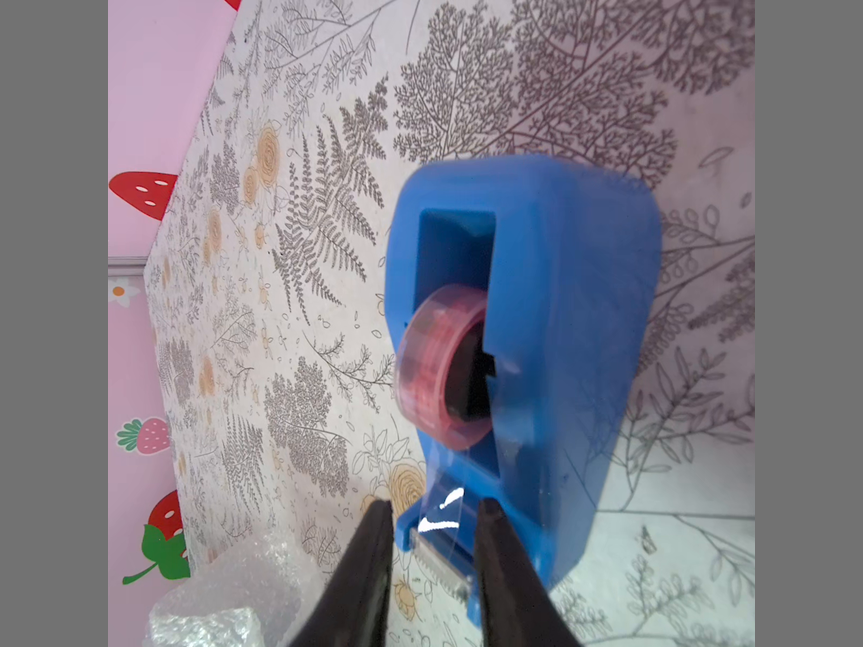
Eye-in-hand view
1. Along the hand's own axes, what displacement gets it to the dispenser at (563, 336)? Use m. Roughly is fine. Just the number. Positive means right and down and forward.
(0.03, -0.05, 0.00)
